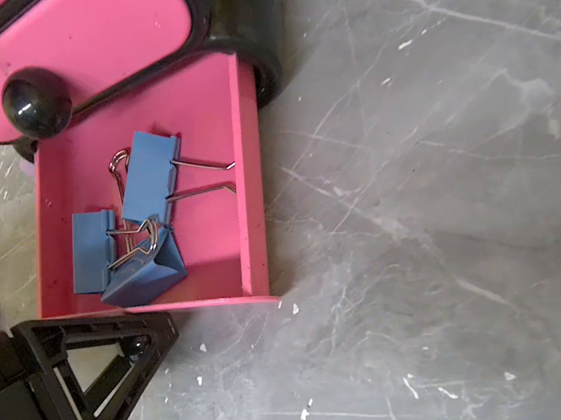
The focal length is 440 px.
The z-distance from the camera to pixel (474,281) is 0.189 meters.
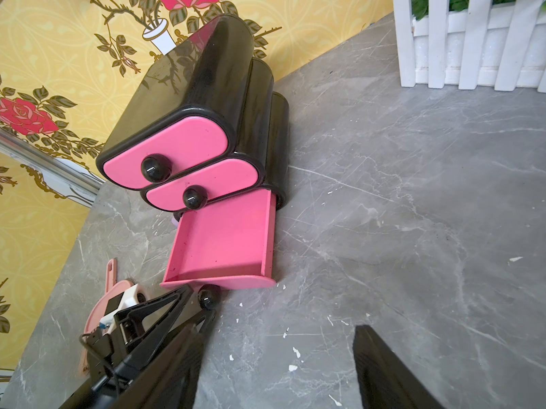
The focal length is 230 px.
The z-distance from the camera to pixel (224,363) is 0.276 meters.
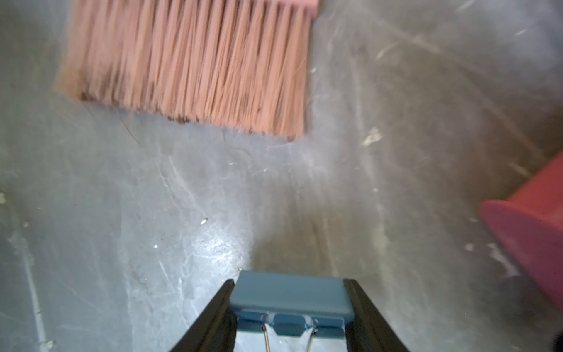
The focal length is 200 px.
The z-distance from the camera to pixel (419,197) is 0.112 meters.
